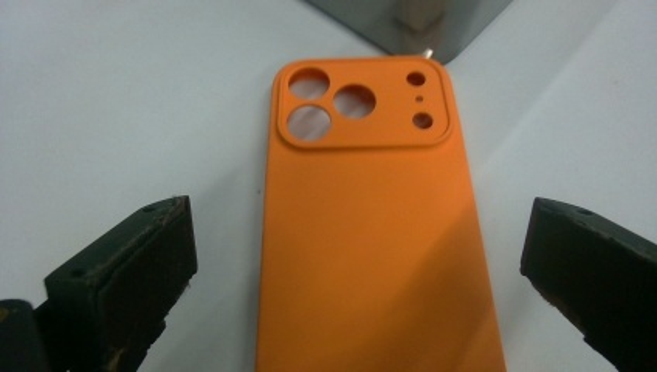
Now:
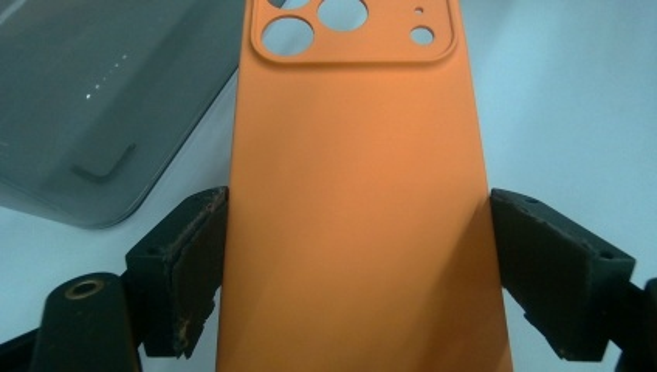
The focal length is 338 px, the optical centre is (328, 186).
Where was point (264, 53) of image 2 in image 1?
moved
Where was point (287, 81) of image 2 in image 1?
moved
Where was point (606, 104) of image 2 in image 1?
out of view
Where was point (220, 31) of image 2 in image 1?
out of view
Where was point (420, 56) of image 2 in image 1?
moved
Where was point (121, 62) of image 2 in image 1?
out of view
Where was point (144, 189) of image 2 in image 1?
[455, 47]
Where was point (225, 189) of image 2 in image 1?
on the gripper
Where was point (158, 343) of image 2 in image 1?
on the gripper
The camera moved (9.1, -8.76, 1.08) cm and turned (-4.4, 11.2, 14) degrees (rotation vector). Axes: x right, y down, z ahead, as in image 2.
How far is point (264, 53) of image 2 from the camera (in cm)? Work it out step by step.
In image 1: it moved, so can't triangulate
Depth ≈ 9.5 cm
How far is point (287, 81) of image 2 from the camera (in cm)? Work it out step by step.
In image 1: it moved, so can't triangulate
Depth ≈ 9.4 cm
